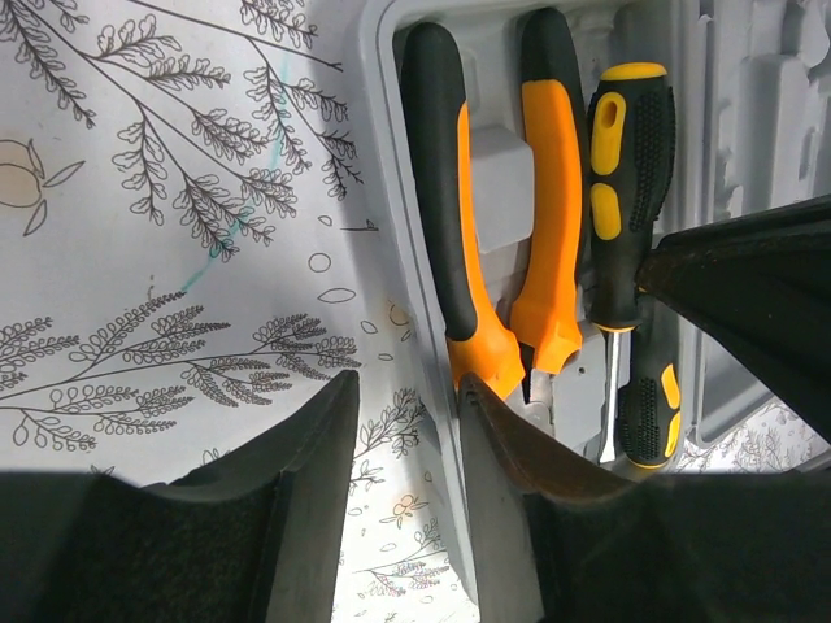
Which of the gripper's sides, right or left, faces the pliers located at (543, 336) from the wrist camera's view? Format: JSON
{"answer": "right"}
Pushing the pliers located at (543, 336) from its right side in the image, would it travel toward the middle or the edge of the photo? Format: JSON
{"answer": "the middle"}
